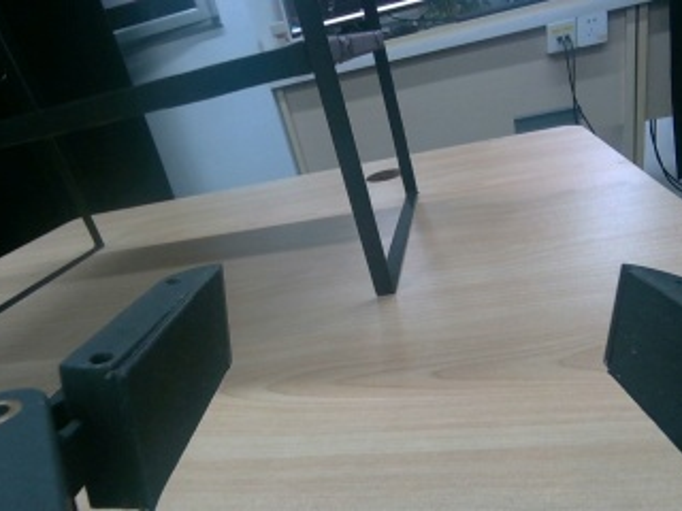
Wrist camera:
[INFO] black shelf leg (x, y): (359, 211)
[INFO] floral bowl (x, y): no floral bowl in view
